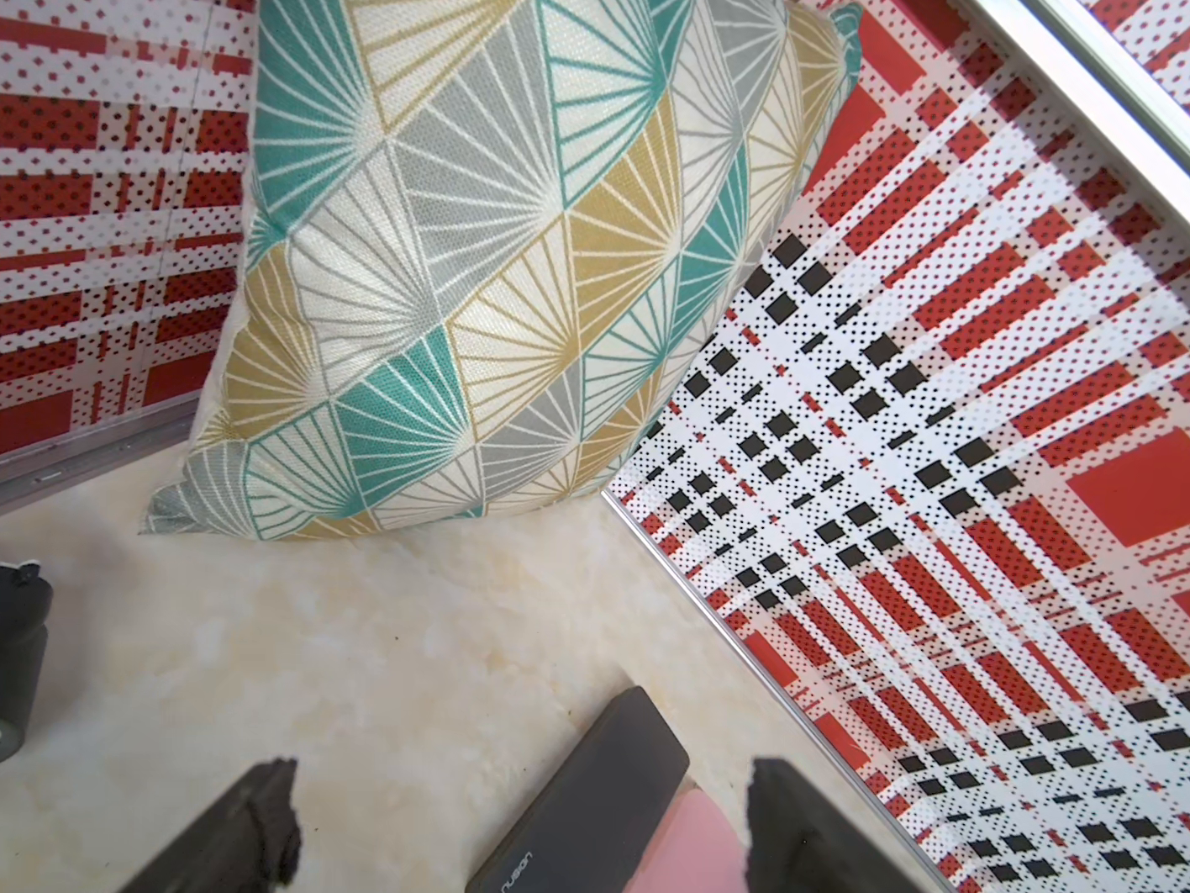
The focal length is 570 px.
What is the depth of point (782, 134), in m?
0.336
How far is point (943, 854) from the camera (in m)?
0.623
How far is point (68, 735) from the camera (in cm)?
26.0
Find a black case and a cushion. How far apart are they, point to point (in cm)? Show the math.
Black case: pixel (544, 890), depth ≈ 32.0 cm
Cushion: pixel (534, 151), depth ≈ 23.6 cm
Gap across the image ≈ 34.7 cm
Depth gap = 32.0 - 23.6 = 8.4 cm
Total distance = sqrt(gap across the image^2 + depth gap^2) = sqrt(34.7^2 + 8.4^2) = 35.7 cm
